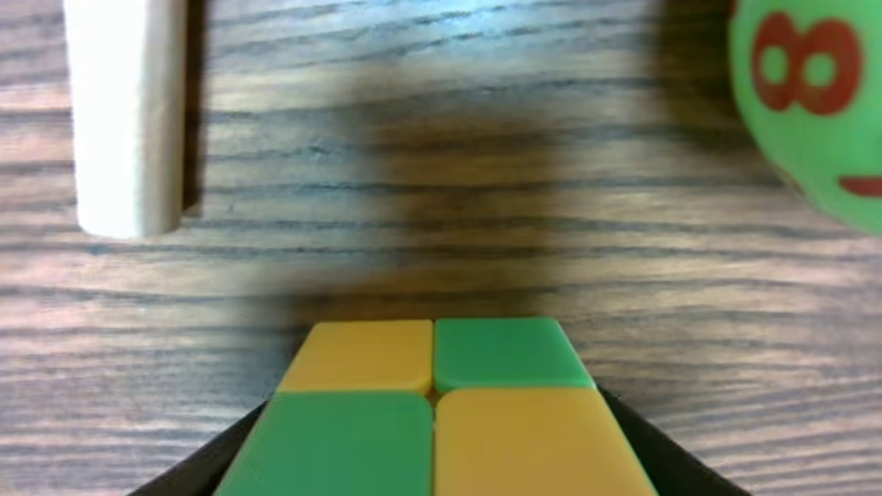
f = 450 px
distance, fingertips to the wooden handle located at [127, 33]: 0.085 metres.
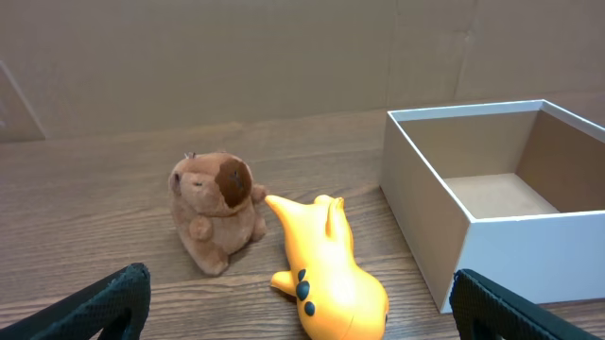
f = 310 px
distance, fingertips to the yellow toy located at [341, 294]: 0.118 metres.
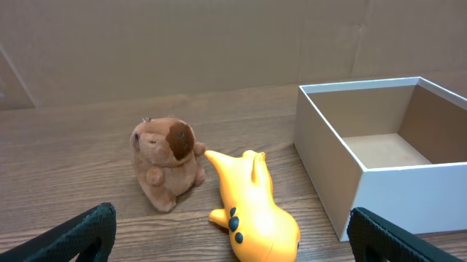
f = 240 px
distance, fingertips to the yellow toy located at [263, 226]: 0.118 metres.
